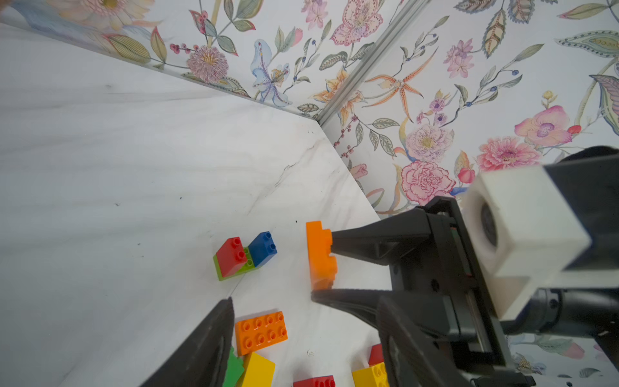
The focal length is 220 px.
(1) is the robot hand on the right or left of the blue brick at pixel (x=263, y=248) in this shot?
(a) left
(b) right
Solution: b
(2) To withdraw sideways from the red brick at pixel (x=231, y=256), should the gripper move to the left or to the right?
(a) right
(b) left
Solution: a
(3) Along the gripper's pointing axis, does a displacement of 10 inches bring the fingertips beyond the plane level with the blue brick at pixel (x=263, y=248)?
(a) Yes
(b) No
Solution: a
